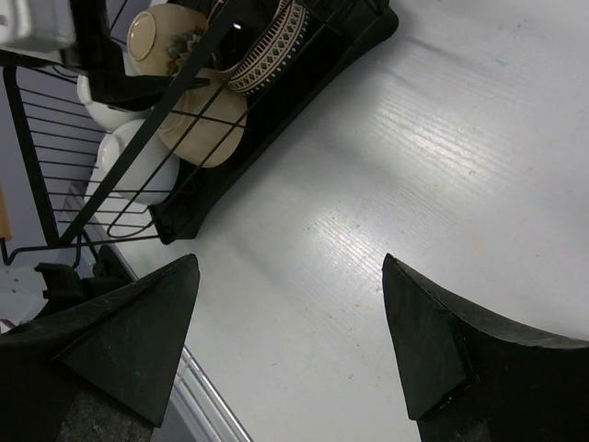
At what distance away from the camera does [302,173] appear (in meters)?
0.439

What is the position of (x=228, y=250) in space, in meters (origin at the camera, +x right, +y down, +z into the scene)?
(-0.103, 0.045, 0.509)

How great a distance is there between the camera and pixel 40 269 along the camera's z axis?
0.531 m

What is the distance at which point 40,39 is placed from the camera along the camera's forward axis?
20.8cm

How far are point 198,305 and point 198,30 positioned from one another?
1.233ft

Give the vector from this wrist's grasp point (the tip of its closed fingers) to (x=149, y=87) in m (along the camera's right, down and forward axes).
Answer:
(-0.124, -0.130, 0.157)

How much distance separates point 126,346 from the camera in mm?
90

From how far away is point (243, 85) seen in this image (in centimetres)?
35.2

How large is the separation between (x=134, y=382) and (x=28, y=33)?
21.1cm

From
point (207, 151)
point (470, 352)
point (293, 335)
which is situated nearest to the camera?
point (470, 352)

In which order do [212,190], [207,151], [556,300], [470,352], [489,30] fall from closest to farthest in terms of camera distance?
[470,352] → [556,300] → [489,30] → [207,151] → [212,190]

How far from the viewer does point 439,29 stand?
0.351 metres

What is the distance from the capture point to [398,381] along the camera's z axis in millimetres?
367

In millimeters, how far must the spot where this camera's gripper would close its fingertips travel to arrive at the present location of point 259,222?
332

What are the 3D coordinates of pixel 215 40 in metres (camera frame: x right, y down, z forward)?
(-0.063, -0.132, 0.265)

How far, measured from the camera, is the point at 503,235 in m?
0.316

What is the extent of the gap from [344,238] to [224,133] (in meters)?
0.173

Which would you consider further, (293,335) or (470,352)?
(293,335)

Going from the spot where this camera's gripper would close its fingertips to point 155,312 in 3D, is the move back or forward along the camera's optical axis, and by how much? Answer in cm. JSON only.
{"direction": "back", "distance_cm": 4.4}

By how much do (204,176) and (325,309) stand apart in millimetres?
234

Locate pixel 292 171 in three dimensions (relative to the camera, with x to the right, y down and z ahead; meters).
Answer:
(-0.012, -0.058, 0.448)

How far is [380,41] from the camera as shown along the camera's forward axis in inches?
14.95

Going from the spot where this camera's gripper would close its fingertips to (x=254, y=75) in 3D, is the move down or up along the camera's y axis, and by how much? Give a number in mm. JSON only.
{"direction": "up", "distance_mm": 153}

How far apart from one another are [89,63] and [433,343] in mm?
321

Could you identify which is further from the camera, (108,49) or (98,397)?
(108,49)

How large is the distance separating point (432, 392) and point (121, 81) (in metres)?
0.304

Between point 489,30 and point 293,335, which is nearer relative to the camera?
point 489,30
